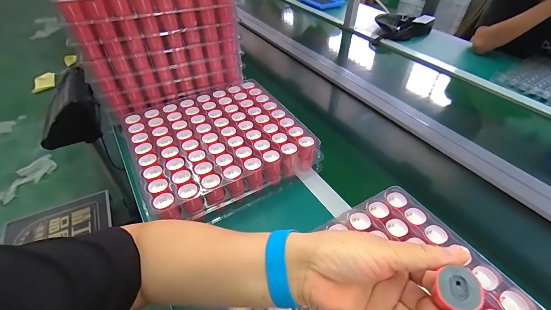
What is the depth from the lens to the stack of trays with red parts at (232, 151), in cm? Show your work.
Opposite edges: (136, 199), (319, 140)
Real size parallel to the image plane ≈ 40.4 cm
Size in the image = sqrt((319 - 136)^2 + (199 - 140)^2) = 192 px
Focal length ≈ 270 px
Distance from the camera = focal length * real size / size in the image = 270 * 40.4 / 192 = 56.8 cm
